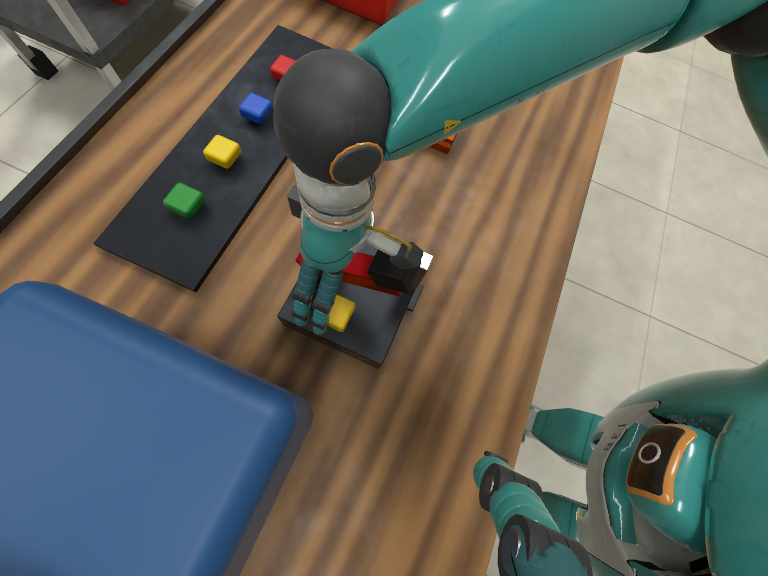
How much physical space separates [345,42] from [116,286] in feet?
1.973

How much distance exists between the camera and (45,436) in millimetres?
240

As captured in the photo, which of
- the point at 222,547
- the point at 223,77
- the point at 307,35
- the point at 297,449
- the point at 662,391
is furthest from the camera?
the point at 307,35

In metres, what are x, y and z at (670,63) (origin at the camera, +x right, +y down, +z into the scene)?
(1.778, -1.393, 2.193)

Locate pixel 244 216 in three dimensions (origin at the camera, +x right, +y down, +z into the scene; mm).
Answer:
(-212, -109, 538)

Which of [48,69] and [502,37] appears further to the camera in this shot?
[48,69]

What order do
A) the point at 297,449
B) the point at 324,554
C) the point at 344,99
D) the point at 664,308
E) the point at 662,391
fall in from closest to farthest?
the point at 344,99 → the point at 297,449 → the point at 324,554 → the point at 662,391 → the point at 664,308

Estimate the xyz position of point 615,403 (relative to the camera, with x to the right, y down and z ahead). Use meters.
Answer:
(0.947, 0.472, 1.445)

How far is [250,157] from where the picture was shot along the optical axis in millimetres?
572

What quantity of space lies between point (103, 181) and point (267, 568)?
58.6 cm

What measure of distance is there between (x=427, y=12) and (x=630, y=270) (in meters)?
1.869

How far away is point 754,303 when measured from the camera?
5.518 feet

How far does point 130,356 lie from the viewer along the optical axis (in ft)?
0.863

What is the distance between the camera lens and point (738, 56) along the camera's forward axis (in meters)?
0.264

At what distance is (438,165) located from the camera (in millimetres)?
624

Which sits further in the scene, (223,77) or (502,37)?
(223,77)

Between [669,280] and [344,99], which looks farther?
[669,280]

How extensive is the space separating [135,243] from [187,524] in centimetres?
41.5

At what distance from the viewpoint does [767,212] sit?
1880 millimetres

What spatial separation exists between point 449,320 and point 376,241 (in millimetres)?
257

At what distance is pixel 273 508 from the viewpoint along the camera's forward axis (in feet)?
1.405

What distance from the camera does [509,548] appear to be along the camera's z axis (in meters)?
0.112

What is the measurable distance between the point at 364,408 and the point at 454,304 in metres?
0.203
